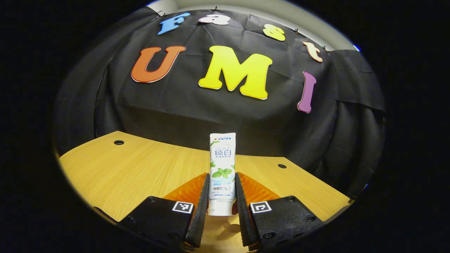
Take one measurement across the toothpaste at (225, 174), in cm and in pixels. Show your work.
Actual span ~ 2.8 cm
Edge pixels: (209, 174), (235, 174)
Span in pixels = 235 - 209 = 26 px
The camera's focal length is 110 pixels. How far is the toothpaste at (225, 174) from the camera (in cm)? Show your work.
Depth = focal length * actual span / span in pixels = 110 * 2.8 / 26 = 11.8 cm
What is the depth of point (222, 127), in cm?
51.8
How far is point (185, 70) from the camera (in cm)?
44.1
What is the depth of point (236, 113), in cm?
50.8
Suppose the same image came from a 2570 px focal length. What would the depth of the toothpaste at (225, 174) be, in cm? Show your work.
Depth = focal length * actual span / span in pixels = 2570 * 2.8 / 26 = 276.8 cm
